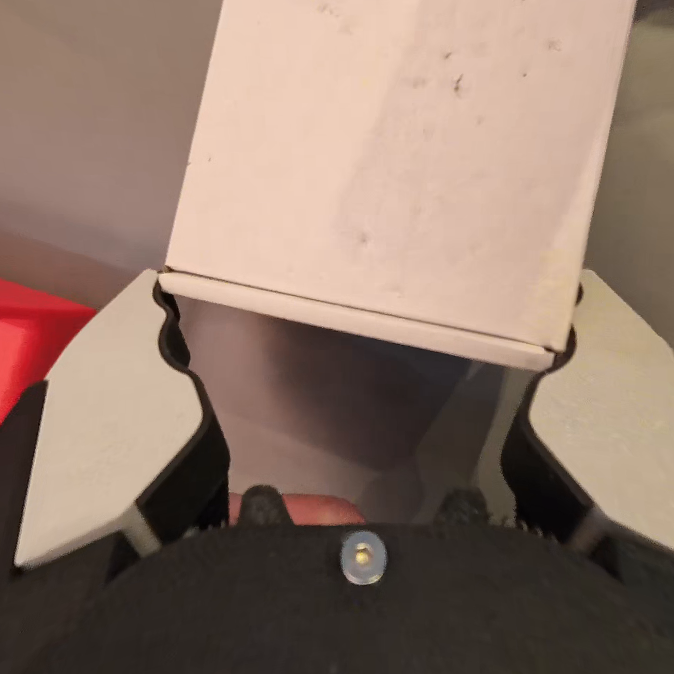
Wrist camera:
In camera coordinates, pixel (198, 306) has a depth of 0.167 m.
The distance from the camera to pixel (457, 341) is 0.089 m.
From the camera's viewpoint, the farther of pixel (659, 244) and pixel (572, 526) is pixel (659, 244).
Looking through the camera, pixel (257, 474) is about 0.175 m away.
